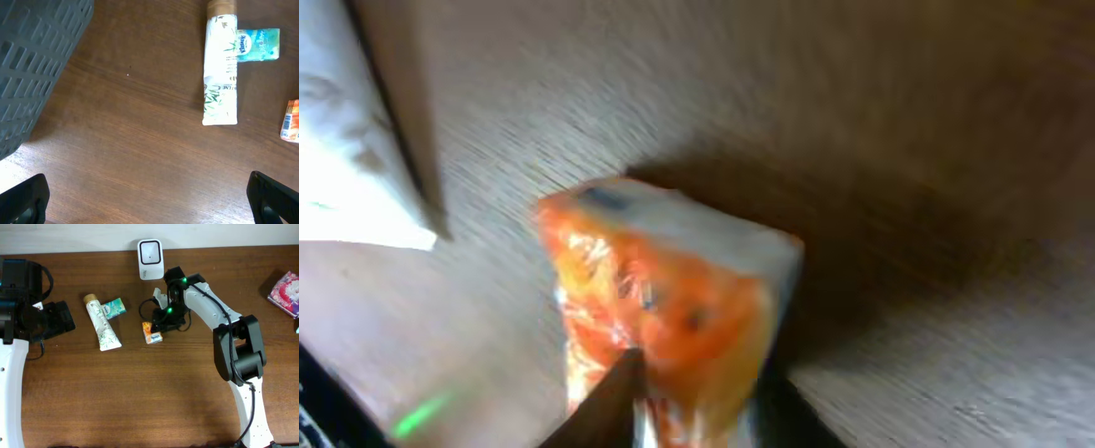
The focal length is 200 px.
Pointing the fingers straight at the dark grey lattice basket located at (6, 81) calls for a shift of 16.0 centimetres left and 0.5 centimetres up.
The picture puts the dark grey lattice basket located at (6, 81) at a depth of 22.4 centimetres.
